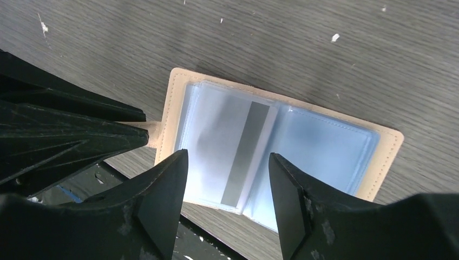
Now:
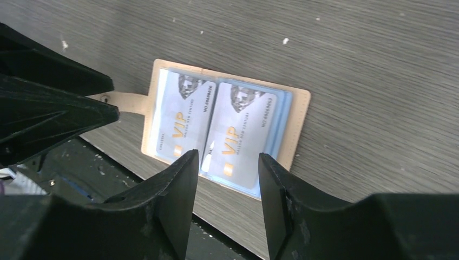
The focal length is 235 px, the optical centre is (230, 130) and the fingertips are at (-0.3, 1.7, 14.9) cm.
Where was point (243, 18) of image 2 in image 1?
[279, 3]
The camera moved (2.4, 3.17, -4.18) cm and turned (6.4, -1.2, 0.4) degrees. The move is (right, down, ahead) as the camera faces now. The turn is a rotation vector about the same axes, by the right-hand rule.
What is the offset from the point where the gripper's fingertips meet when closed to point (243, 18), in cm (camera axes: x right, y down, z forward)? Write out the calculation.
In image 1: (279, 3)
Lens distortion: small
With the camera's turn undone = (279, 3) rotated by (-6.4, 1.2, -0.4) degrees = (281, 34)
Parallax in x = 281 - 243 = 38 px
Pixels from centre = 281 - 230 = 51 px
Depth = (focal length * move right - pixels from centre * move ahead) / parallax = (235 * 2.4 - 51 * (-4.18)) / 38 = (564 - (-213.18)) / 38 = 777.18 / 38 = 20.5 cm
Right of the camera ~ 1.1 cm
Down from the camera ~ -9.9 cm
Offset = (right, down, depth) - fingertips = (1.1, -9.9, 20.5) - (-0.3, 1.7, 14.9) = (1.4, -11.6, 5.6) cm
Between the fingers? no
